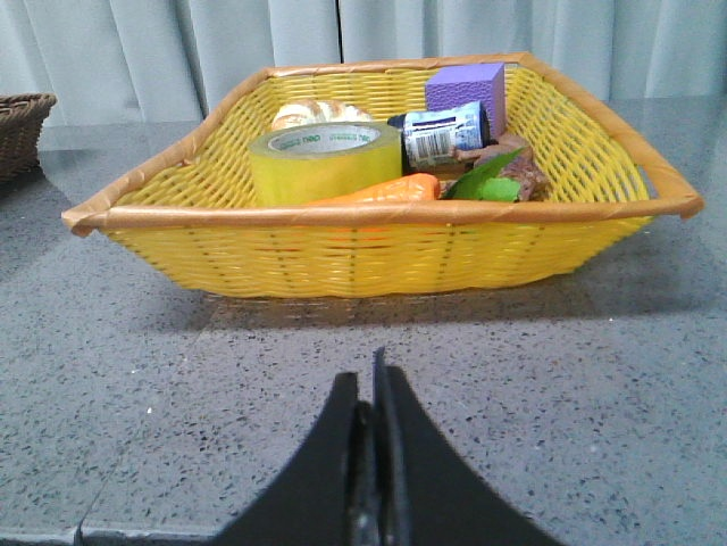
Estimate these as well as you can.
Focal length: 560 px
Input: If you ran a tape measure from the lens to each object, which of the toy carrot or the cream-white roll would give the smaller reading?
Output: the toy carrot
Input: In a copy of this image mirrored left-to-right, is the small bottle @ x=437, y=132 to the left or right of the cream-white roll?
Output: left
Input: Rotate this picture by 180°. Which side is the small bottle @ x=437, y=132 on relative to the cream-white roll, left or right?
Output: left
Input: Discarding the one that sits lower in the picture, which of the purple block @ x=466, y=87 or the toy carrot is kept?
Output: the purple block
